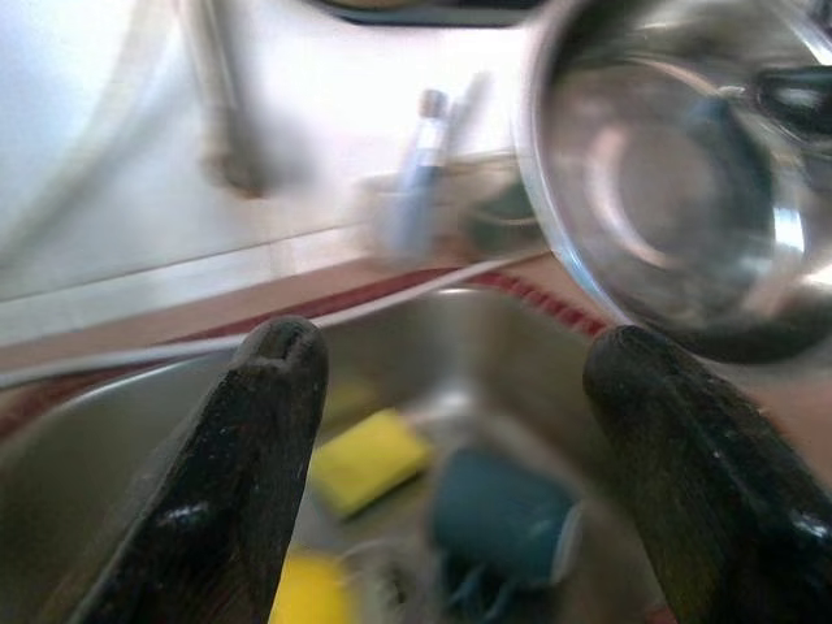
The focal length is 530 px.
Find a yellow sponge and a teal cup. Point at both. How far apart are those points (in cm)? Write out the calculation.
Yellow sponge: pixel (371, 458), depth ≈ 46.1 cm
Teal cup: pixel (501, 519), depth ≈ 35.5 cm
Gap in the image plane ≈ 9.9 cm
Depth gap = 46.1 - 35.5 = 10.6 cm
Straight-line distance = sqrt(gap in the image plane^2 + depth gap^2) = sqrt(9.9^2 + 10.6^2) = 14.5 cm
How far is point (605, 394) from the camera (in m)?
0.10
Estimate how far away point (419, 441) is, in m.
0.47
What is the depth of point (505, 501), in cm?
36.1
